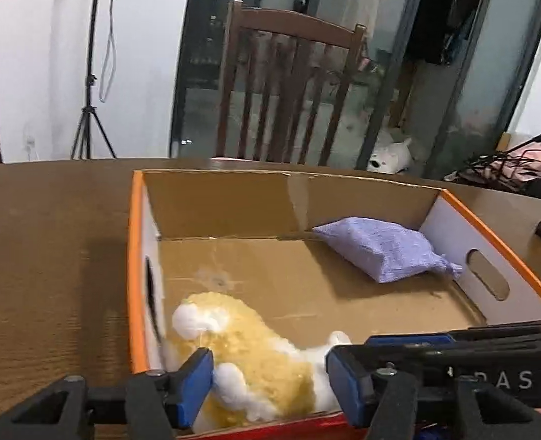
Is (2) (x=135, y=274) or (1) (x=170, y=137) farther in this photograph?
(1) (x=170, y=137)

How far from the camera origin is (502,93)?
2168mm

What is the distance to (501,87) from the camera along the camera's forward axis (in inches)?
84.00

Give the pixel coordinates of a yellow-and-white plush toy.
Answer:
(253, 356)

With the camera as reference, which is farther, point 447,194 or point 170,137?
point 170,137

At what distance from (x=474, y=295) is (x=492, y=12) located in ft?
7.664

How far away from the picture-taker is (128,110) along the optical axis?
1.604 meters

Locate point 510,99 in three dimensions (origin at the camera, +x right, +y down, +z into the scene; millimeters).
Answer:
(1684, -914, 2179)

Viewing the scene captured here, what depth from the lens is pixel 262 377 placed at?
0.526ft

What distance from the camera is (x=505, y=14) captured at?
1.807 m

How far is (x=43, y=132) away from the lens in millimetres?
1385

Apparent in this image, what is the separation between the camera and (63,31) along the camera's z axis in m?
1.288

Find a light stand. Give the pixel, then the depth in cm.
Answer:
[90, 54], 123.9 cm

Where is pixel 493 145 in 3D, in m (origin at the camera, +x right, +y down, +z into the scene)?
(1.639, -0.597, 2.401)

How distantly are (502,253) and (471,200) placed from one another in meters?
0.315

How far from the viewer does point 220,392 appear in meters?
0.152

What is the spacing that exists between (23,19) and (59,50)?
414mm

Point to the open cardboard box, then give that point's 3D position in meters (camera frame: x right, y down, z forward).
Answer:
(499, 250), at (0.223, 0.024, 0.318)

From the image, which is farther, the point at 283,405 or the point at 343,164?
the point at 343,164

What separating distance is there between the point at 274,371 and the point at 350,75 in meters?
1.051
